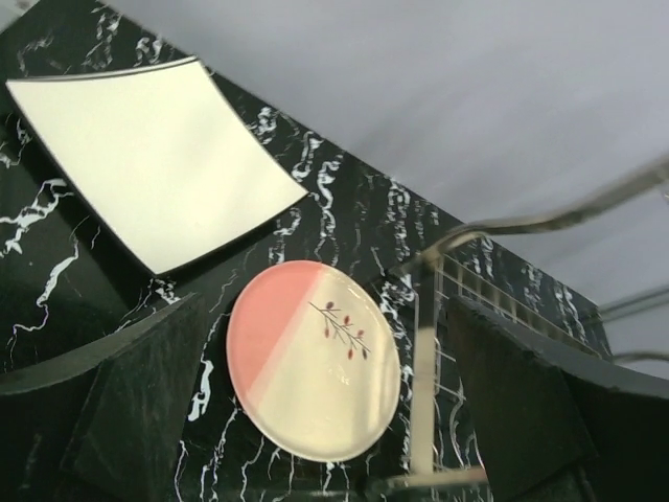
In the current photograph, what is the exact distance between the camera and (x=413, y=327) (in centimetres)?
53.9

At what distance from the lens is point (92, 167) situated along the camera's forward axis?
357mm

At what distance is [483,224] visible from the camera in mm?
428

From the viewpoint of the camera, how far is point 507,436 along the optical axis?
0.100 metres

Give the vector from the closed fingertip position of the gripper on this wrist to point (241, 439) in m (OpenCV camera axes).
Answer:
(-0.080, 0.142, 0.204)

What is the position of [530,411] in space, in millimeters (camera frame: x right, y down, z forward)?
(43, 34, 89)

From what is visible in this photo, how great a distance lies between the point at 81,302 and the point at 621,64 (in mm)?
628

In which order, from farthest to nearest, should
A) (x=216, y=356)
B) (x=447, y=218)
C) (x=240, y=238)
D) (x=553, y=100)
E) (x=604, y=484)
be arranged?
1. (x=447, y=218)
2. (x=553, y=100)
3. (x=240, y=238)
4. (x=216, y=356)
5. (x=604, y=484)

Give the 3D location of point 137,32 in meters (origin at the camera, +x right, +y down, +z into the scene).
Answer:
(-0.245, -0.274, 0.496)

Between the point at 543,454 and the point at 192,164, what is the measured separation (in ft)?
1.358

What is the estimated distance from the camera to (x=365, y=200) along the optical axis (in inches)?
23.87

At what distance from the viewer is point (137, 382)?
0.094m

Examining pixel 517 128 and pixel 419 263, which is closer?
pixel 419 263

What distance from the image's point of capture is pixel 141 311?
354 millimetres

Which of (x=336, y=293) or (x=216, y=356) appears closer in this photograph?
(x=216, y=356)

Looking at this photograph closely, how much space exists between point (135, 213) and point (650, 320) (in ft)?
3.208

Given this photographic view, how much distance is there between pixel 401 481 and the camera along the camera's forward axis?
0.358m

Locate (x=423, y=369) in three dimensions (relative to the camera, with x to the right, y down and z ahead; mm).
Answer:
(92, 120, 426)

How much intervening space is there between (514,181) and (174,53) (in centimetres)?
53.1

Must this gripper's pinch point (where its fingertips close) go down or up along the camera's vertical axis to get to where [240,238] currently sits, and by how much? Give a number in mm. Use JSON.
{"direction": "up", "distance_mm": 35}

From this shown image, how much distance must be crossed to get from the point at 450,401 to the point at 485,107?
0.391 metres

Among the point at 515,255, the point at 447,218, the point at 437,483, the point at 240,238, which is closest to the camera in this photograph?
the point at 437,483

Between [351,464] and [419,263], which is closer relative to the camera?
[351,464]

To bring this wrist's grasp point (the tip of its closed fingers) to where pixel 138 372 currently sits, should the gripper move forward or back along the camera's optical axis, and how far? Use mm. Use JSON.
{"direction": "back", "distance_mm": 55}

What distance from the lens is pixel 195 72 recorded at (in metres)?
0.477

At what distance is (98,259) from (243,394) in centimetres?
17.2

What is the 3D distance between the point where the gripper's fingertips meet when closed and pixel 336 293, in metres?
0.331
